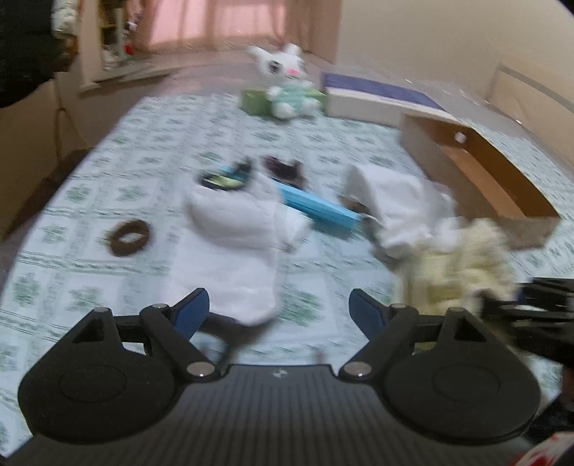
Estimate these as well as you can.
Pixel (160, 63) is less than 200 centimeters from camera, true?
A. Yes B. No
A
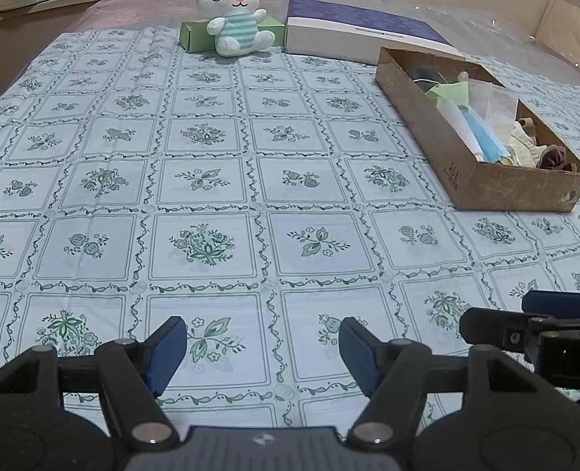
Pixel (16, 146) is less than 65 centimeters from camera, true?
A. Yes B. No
A
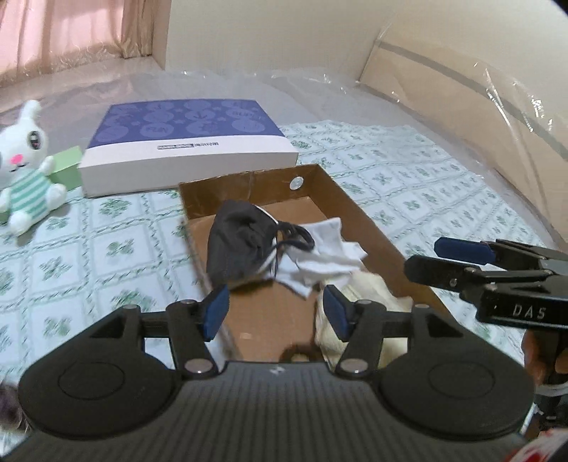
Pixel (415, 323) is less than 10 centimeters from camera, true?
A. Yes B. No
A
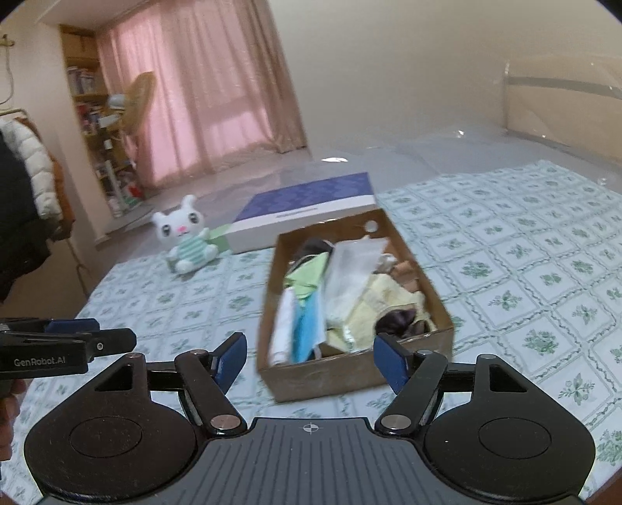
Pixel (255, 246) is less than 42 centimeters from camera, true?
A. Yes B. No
B
